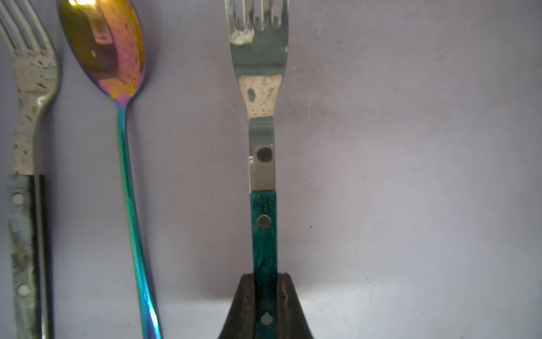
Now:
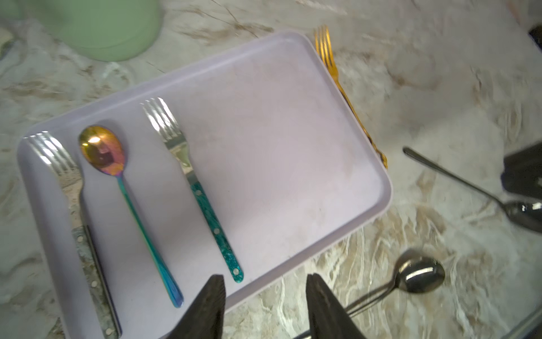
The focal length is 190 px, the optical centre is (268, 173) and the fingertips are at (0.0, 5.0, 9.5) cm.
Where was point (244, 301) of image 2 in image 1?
out of view
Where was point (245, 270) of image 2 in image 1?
out of view
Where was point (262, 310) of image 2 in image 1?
out of view
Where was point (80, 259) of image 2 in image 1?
[11, 237]
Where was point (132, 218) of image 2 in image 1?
[122, 196]
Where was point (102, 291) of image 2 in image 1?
[34, 306]
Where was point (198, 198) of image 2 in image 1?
[257, 230]
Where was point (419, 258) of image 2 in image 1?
out of view
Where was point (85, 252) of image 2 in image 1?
[21, 228]
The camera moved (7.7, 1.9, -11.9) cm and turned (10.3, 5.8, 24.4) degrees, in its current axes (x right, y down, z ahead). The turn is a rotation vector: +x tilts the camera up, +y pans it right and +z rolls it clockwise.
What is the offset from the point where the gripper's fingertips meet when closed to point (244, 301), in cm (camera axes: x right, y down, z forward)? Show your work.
In image 1: out of view, so can't triangulate
Estimated depth ≈ 19.9 cm
Right of the camera ≈ -2.5 cm
Down from the camera ≈ 12.6 cm
From the fingertips = (right, down, depth) - fingertips = (-2.5, 12.6, 19.9) - (0.0, 5.0, 9.5) = (-2.5, 7.6, 10.4) cm
Is that point where the fingertips would close? no
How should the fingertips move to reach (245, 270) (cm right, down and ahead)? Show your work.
In image 1: out of view, so can't triangulate
Estimated depth ≈ 21.5 cm
Right of the camera ≈ -2.6 cm
Down from the camera ≈ 10.2 cm
From the fingertips = (right, down, depth) - fingertips = (-2.6, 10.2, 21.5) - (0.0, 5.0, 9.5) = (-2.6, 5.2, 12.0) cm
Is that point where the fingertips would close? no
